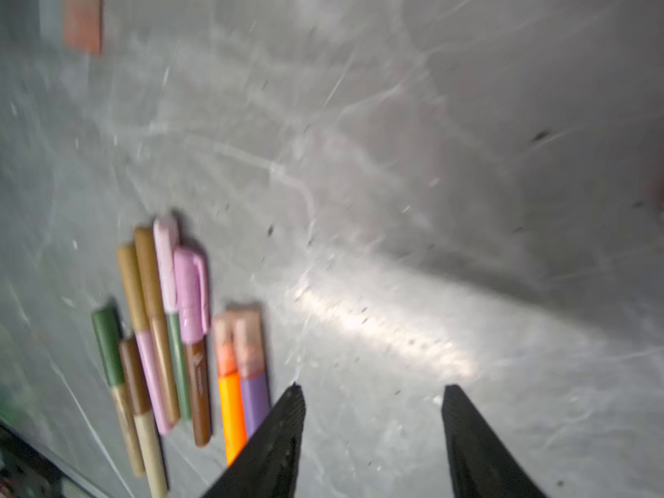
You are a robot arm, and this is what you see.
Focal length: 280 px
Need depth of the purple pen at (254, 400) from the camera. In m, please. Tell me briefly. Looks like 0.187 metres.
How far does the camera sit from the orange pen at (229, 413)? In m, please. Tell me briefly. Roughly 0.195 metres.
Which has the larger depth value, the spot at (445, 357) or the spot at (132, 345)? Answer in a sentence. I'd go with the spot at (132, 345).
camera to the spot at (560, 79) distance pls
In m, please. Answer in a sentence. I'd estimate 0.099 metres.
Which one's nearer, the spot at (152, 337) or the spot at (440, 150)? Tell me briefly. Going with the spot at (440, 150).
Estimate the camera's range to the spot at (558, 42). In m, please. Answer in a sentence. That's 0.097 metres.
